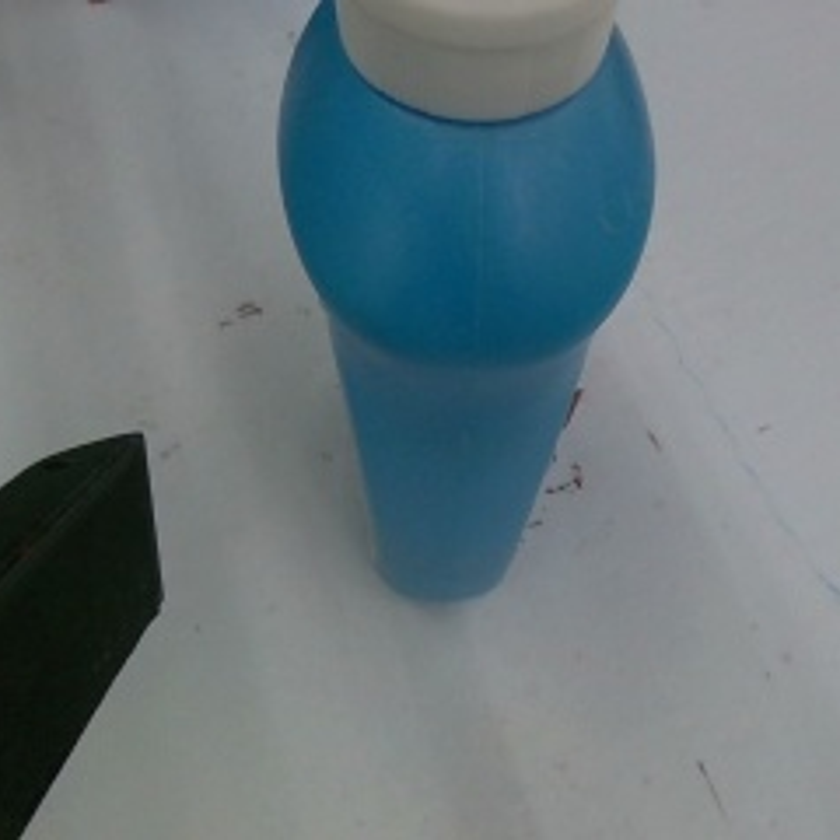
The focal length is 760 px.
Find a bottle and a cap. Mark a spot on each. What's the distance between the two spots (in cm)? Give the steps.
Bottle: at (467, 145), depth ≈ 8.5 cm
Cap: at (470, 61), depth ≈ 7.5 cm
Offset in the image plane ≈ 0.5 cm
Depth offset = 8.5 − 7.5 = 1.0 cm
Straight-line distance = √(offset in the image plane² + depth offset²) = √(0.5² + 1.0²) = 1.1 cm
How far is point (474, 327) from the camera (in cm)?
9.2
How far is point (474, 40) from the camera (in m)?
0.07
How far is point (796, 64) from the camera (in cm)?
33.4
